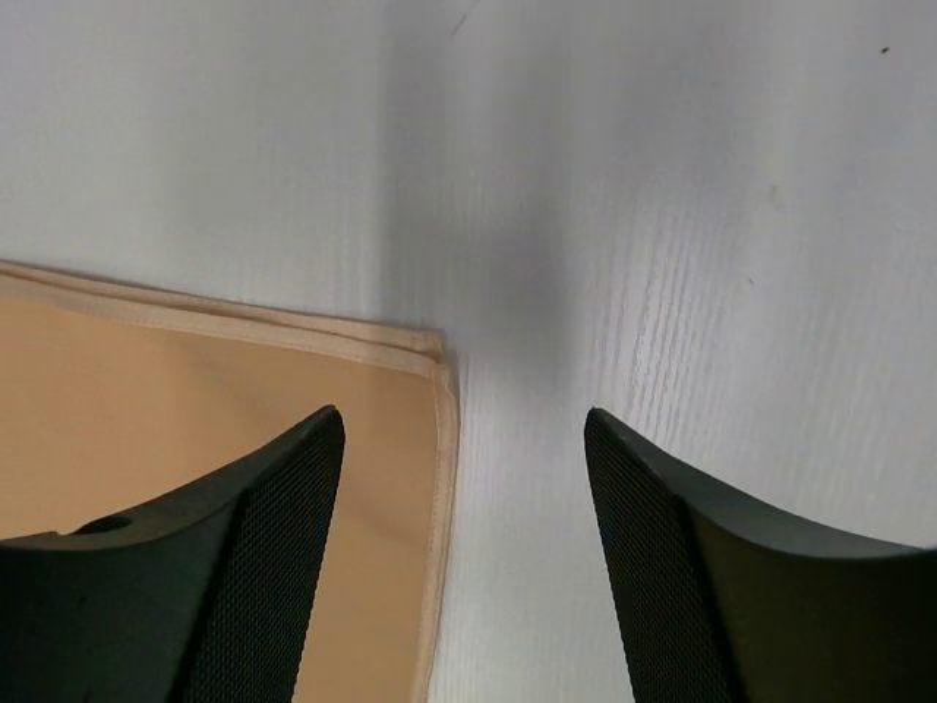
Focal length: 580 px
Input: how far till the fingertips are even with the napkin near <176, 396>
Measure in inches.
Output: 1.9
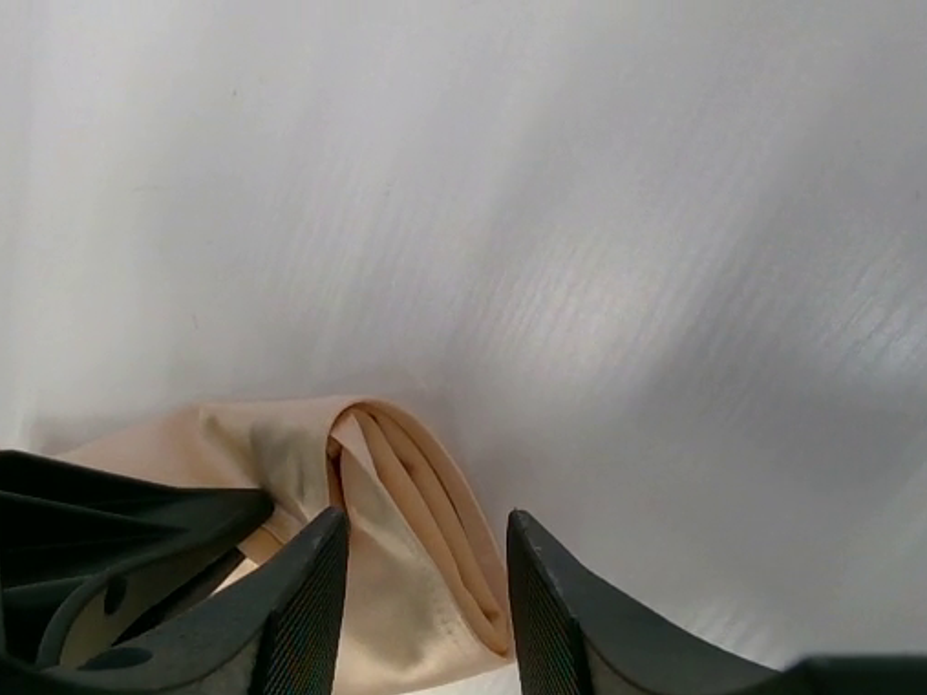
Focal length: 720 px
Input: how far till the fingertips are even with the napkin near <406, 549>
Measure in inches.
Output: 0.5
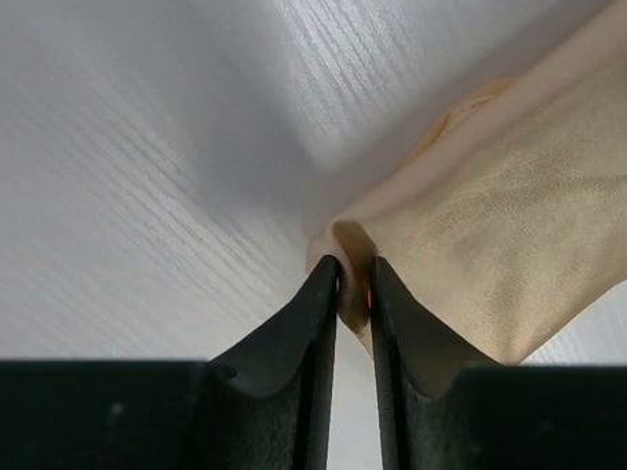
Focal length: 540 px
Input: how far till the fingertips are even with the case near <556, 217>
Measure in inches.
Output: 0.7
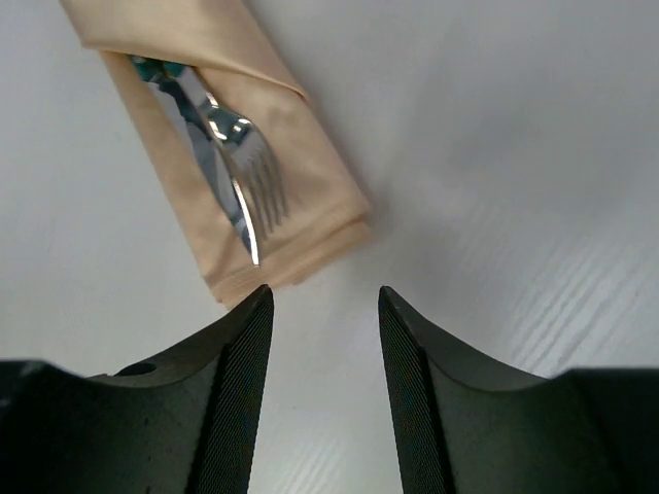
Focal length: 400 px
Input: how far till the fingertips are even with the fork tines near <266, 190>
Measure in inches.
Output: 2.8
